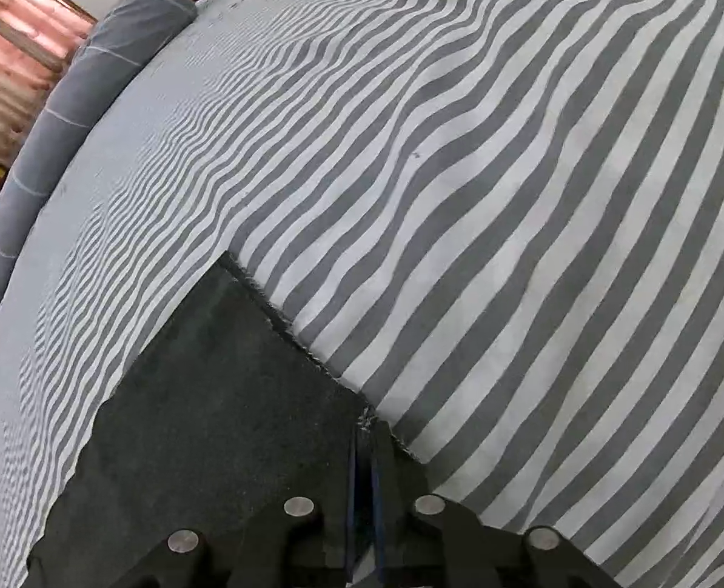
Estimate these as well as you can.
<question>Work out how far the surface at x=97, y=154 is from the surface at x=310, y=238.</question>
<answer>about 22 inches</answer>
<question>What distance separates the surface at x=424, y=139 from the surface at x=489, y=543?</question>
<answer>about 6 inches</answer>
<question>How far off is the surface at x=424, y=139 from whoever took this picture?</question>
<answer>about 6 inches</answer>
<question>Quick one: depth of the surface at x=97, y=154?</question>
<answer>about 18 inches</answer>
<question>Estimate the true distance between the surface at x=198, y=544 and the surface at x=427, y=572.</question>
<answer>about 2 inches</answer>
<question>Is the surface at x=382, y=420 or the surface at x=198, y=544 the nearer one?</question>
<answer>the surface at x=198, y=544</answer>
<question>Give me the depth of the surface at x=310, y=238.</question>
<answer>about 6 inches</answer>
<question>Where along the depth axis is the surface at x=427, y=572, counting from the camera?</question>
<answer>about 2 inches</answer>
